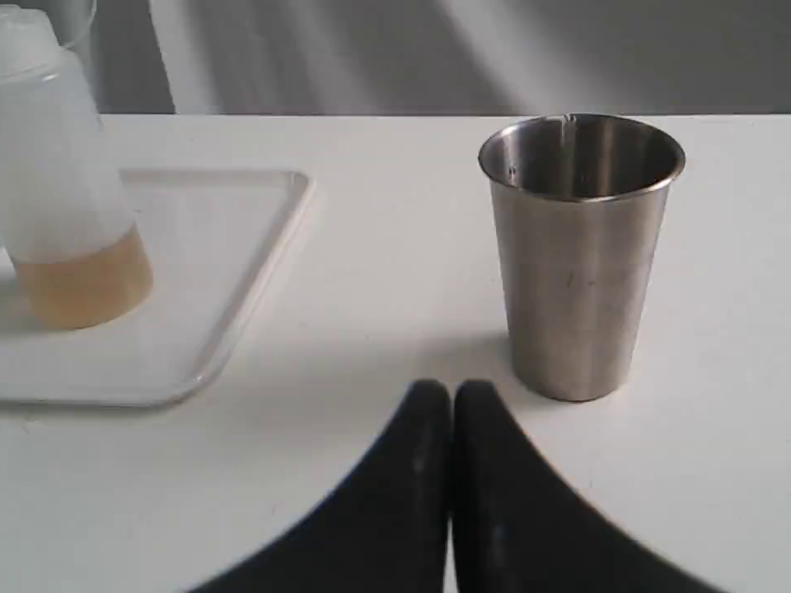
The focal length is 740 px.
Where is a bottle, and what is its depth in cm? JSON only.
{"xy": [49, 174], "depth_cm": 40.2}
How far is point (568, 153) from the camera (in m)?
0.369
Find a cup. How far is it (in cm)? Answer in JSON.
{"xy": [579, 263], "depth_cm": 31.3}
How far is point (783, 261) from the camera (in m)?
0.483
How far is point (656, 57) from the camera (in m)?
1.030
